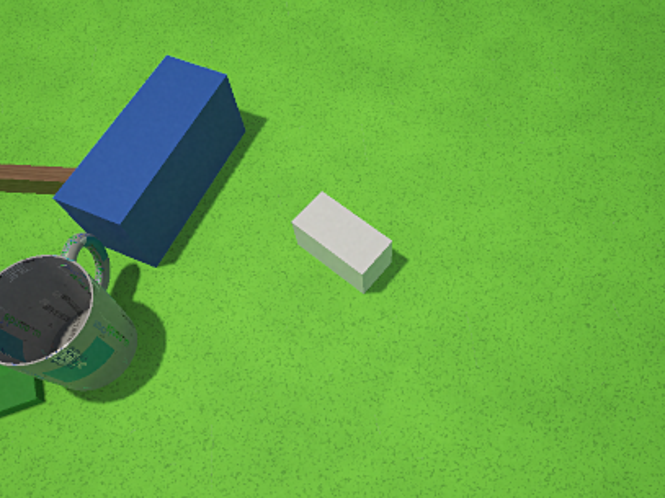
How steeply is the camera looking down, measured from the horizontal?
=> 63°
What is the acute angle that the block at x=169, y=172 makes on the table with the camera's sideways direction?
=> 65°
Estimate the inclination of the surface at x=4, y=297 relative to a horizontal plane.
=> 88°
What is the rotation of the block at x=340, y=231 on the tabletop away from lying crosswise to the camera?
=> 41°
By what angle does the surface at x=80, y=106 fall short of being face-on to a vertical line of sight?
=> 0°
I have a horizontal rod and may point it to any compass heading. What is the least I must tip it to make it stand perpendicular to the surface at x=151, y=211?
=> 0°
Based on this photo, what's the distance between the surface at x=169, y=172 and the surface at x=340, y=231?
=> 0.131 metres
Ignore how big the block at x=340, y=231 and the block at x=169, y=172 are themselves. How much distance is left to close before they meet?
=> 0.092 metres
